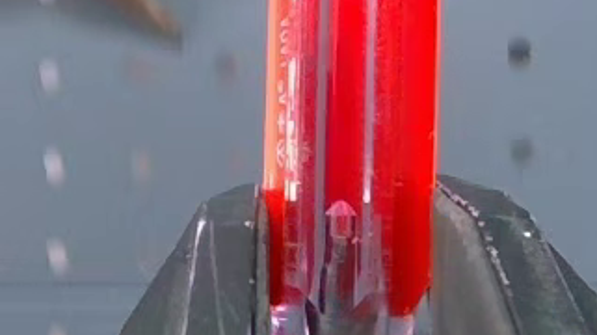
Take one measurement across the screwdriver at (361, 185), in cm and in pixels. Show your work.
Physical size ~ 2.4 cm
Endpoints: (263, 183), (434, 188)
Size in pixels = sqrt((434 - 263)**2 + (188 - 183)**2) = 171 px
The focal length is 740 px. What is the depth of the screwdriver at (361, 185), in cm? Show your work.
Depth = focal length * physical size / size in pixels = 740 * 2.4 / 171 = 10.4 cm
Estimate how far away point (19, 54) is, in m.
0.191
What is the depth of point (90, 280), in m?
0.191
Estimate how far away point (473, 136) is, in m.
0.177
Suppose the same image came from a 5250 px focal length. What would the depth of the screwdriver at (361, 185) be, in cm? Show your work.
Depth = focal length * physical size / size in pixels = 5250 * 2.4 / 171 = 73.7 cm
